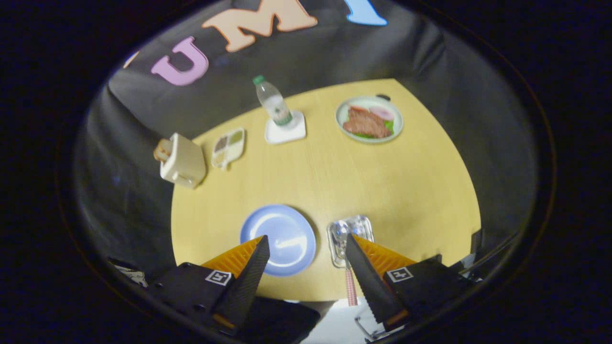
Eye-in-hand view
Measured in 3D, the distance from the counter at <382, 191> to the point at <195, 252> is 65.6 centimetres.
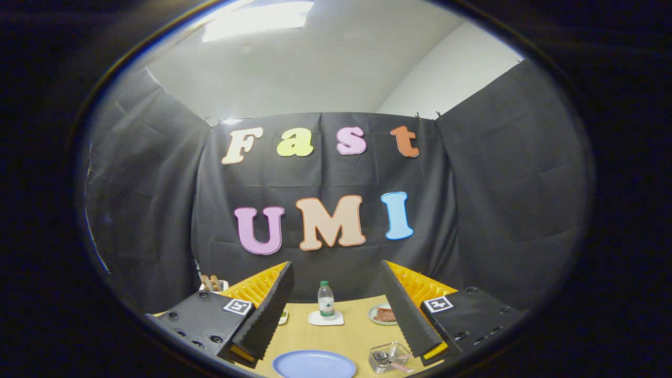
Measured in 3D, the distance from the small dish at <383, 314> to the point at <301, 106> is 280.5 centimetres.
